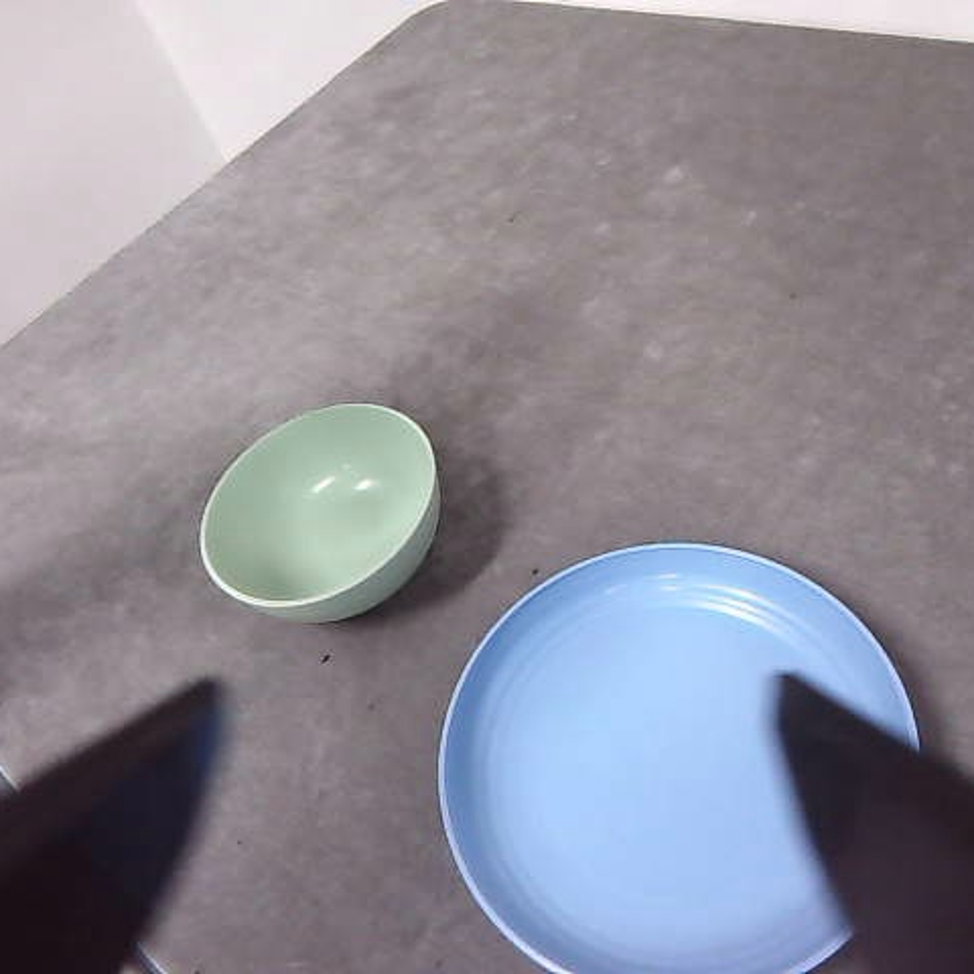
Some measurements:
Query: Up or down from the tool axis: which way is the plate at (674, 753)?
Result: down
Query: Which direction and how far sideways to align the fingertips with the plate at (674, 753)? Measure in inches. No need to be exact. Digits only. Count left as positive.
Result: -3
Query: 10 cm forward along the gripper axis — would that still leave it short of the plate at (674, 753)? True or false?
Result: True.
